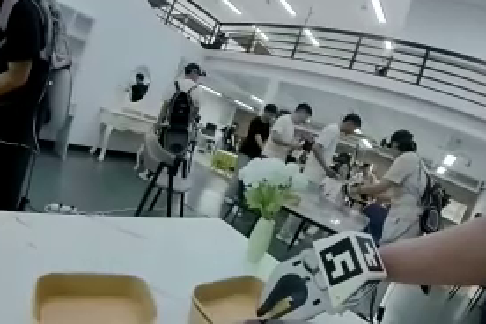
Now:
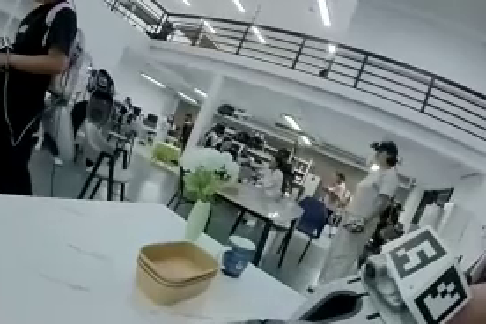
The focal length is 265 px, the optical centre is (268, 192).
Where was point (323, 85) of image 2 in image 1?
[383, 84]
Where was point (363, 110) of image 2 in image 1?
[427, 108]
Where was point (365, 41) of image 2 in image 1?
[424, 35]
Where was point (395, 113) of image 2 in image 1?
[461, 110]
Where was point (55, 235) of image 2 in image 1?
[101, 261]
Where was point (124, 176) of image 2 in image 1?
[183, 186]
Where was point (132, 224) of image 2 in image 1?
[189, 244]
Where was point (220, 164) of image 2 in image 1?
[286, 177]
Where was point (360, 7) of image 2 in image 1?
[415, 1]
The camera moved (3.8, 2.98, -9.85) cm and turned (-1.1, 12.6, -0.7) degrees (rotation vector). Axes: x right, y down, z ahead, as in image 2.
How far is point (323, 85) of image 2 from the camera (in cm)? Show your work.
In image 1: (383, 84)
Lens distortion: too large to triangulate
Estimated depth ≈ 429.5 cm
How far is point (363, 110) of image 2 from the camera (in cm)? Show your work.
In image 1: (427, 108)
Lens distortion: too large to triangulate
Estimated depth ≈ 415.7 cm
